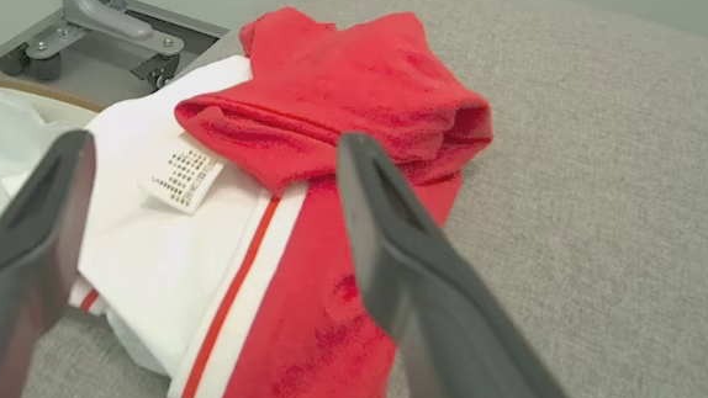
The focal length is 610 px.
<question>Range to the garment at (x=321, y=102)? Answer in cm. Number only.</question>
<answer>22.8</answer>
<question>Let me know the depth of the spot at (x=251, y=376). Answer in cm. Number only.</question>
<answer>17.4</answer>
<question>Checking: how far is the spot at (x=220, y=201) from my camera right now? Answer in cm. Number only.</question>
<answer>21.3</answer>
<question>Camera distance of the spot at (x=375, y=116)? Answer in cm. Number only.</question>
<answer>23.1</answer>
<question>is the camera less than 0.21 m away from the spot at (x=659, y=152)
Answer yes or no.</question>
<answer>no</answer>
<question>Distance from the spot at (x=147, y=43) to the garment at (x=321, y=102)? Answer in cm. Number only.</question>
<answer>72.6</answer>
